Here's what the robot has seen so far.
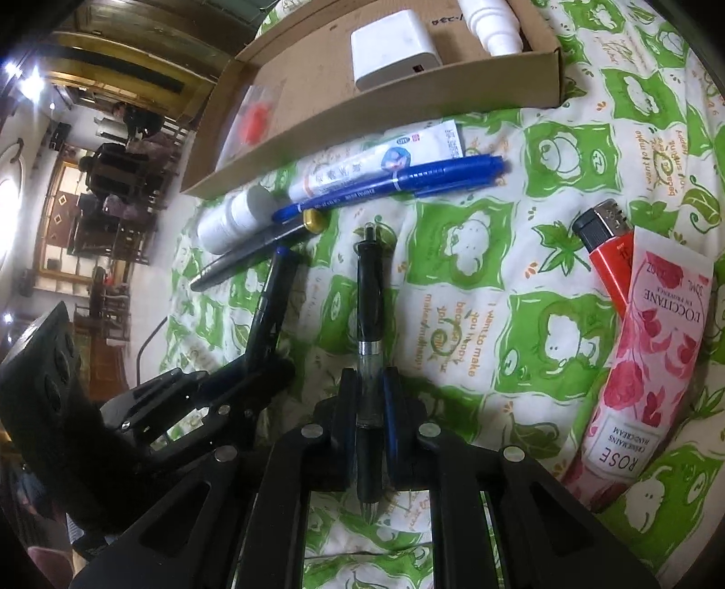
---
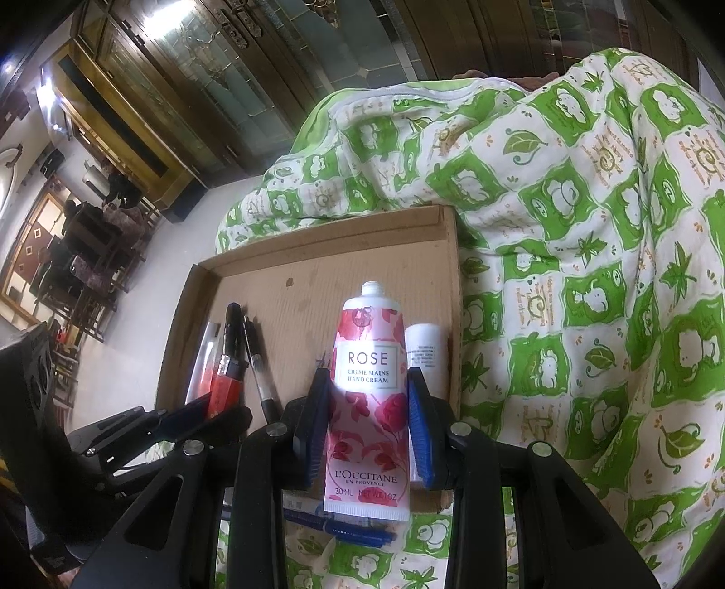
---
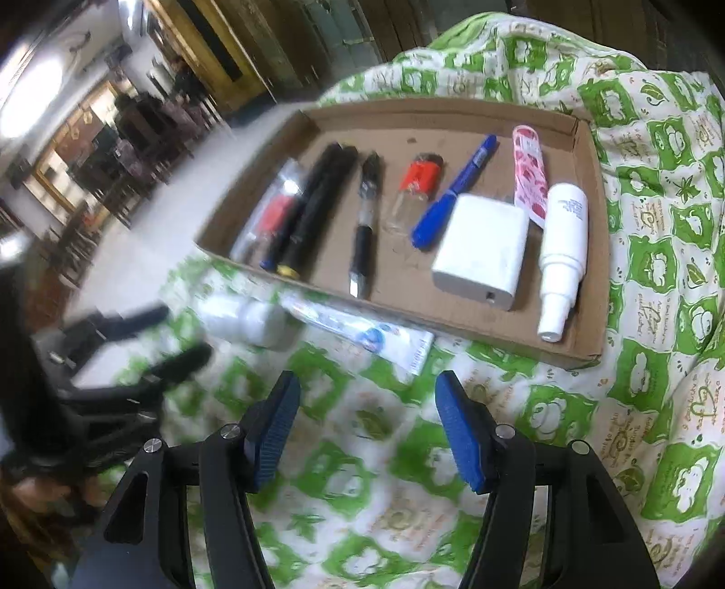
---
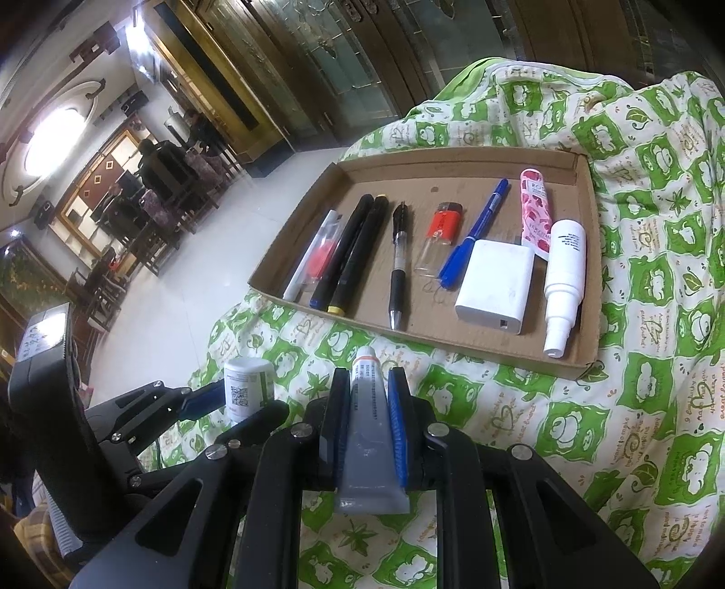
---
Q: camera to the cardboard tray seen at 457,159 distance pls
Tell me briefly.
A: I'd say 24.7 cm.
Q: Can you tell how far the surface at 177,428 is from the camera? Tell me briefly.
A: Close to 24.2 cm.
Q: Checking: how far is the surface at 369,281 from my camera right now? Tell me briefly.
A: Its depth is about 24.3 cm.
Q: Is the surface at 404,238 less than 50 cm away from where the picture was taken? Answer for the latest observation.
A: Yep
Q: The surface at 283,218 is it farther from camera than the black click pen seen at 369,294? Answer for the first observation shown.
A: Yep
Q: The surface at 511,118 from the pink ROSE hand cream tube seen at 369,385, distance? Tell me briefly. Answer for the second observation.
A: My estimate is 15.9 cm.
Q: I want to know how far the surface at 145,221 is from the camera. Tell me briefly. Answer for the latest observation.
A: Estimated at 215.0 cm.
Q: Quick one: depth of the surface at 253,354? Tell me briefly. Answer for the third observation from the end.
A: 23.3 cm or so.
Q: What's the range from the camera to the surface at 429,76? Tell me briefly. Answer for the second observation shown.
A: Looks like 71.0 cm.
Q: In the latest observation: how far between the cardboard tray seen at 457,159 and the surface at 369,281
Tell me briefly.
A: About 15.8 cm apart.
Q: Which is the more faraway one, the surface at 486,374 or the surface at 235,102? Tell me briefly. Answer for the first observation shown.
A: The surface at 235,102 is more distant.
